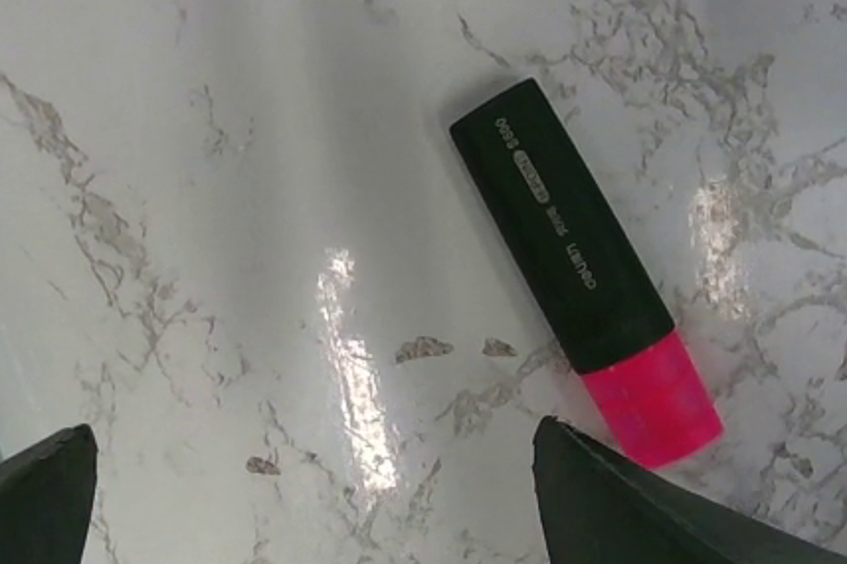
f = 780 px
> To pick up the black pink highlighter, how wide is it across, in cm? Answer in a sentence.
The black pink highlighter is approximately 2.6 centimetres in width.
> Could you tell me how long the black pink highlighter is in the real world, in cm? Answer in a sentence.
Tip to tip, the black pink highlighter measures about 10.4 centimetres.
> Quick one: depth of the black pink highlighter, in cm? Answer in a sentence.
The distance between the lens and the black pink highlighter is 19.3 centimetres.
